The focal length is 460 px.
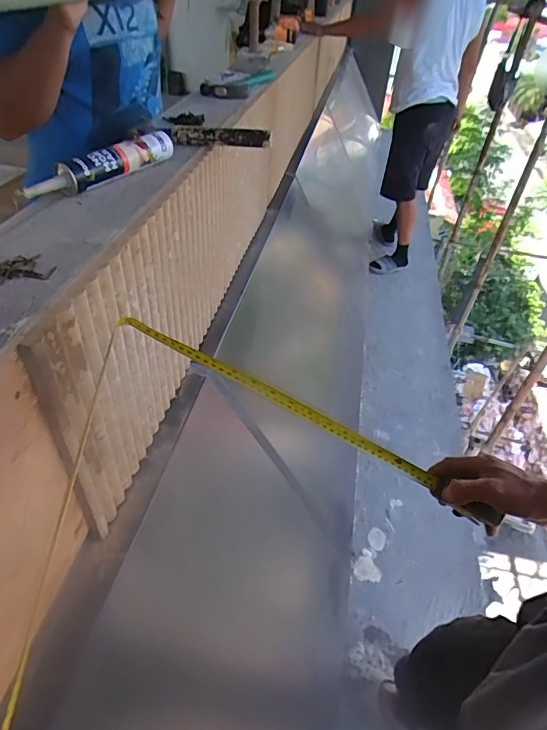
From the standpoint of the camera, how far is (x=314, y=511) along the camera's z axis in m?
1.54

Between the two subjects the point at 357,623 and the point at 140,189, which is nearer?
the point at 140,189

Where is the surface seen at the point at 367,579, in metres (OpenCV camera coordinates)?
(0.297, 0.681, 1.474)

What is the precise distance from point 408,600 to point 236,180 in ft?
4.38

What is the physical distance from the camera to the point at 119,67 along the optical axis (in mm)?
943

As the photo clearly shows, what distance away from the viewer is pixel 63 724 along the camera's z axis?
1047 mm

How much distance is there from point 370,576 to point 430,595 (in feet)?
0.63

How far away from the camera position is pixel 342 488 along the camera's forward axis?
1587mm

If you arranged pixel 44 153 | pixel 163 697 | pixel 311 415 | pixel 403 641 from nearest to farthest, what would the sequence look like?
pixel 311 415
pixel 44 153
pixel 163 697
pixel 403 641

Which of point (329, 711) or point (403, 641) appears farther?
point (403, 641)

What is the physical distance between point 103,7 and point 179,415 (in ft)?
2.56

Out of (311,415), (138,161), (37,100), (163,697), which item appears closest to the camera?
(311,415)

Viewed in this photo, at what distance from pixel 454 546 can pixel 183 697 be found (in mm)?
935

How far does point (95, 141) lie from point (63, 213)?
412mm

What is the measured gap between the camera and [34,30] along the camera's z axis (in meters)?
0.76

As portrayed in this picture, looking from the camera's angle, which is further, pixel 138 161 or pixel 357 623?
pixel 357 623

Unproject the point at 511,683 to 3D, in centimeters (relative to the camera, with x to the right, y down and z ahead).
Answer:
(19.3, 25.8, 37.6)

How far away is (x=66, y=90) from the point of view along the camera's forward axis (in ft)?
2.99

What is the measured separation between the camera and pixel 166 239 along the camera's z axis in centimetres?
76.6

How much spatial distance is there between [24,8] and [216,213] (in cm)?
45.9

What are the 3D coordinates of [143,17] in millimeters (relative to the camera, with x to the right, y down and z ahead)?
(-272, -725, 967)

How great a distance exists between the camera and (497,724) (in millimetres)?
365

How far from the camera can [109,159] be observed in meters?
0.74
